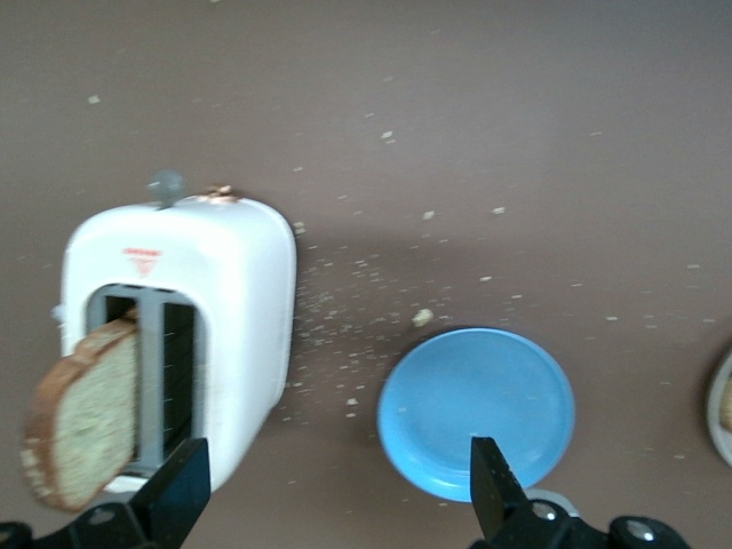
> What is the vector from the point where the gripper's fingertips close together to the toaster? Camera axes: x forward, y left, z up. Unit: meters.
(0.128, 0.101, 0.073)
